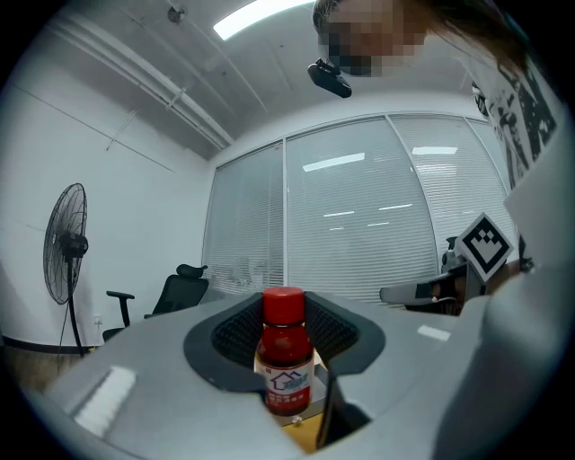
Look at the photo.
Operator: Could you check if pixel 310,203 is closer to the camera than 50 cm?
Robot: Nope
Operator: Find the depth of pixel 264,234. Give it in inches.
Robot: 47.0 in
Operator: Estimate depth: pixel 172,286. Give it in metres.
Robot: 1.051 m
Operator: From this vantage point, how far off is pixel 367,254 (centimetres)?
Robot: 82.8 cm
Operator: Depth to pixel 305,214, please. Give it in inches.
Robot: 42.4 in
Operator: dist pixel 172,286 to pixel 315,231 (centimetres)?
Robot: 144.0 cm
